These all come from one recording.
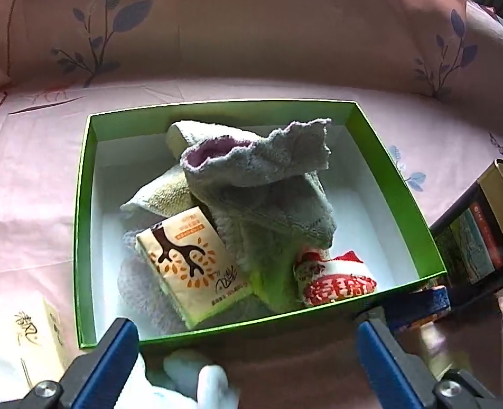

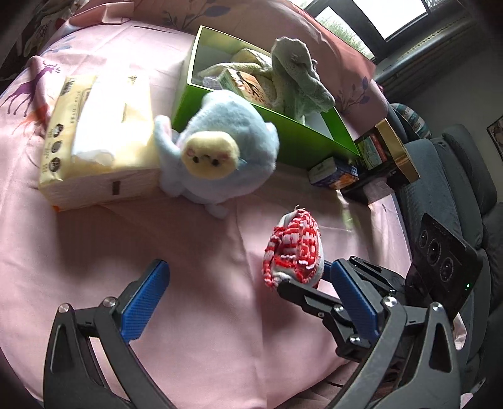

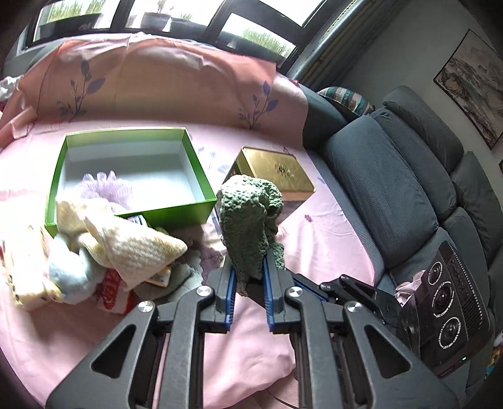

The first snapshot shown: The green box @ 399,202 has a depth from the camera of 0.274 m.
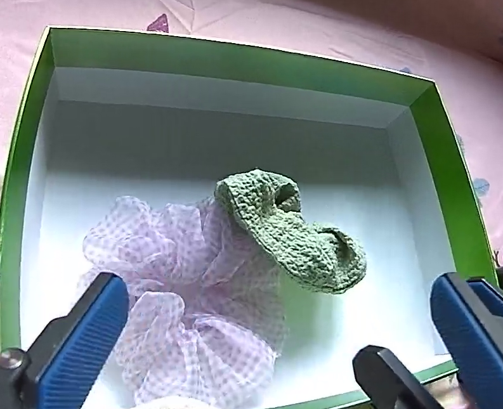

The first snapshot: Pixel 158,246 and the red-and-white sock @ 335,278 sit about 0.127 m from each other.
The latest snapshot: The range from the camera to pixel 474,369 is 0.078 m.
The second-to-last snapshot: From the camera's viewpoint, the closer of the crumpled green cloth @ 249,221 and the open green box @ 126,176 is the crumpled green cloth.
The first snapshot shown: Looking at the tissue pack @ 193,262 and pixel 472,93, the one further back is pixel 472,93.
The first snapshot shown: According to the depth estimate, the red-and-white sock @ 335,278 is 0.227 m from the camera.
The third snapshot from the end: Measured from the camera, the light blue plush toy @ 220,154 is 0.090 m away.
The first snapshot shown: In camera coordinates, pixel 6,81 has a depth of 0.372 m.
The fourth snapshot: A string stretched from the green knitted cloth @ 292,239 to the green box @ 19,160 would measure 0.140 m.
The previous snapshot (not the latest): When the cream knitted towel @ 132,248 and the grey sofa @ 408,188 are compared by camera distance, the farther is the grey sofa.
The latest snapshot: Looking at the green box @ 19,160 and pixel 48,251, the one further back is pixel 48,251.
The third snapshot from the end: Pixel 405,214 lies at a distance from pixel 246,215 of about 0.864 m.
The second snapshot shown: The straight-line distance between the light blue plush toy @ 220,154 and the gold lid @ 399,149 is 0.291 m.
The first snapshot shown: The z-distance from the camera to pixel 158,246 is 0.207 m.
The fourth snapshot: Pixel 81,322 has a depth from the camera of 0.090 m.
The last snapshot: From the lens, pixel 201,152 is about 0.258 m away.
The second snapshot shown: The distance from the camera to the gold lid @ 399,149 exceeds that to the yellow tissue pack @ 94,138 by 0.152 m.
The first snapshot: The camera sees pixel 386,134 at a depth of 0.415 m.
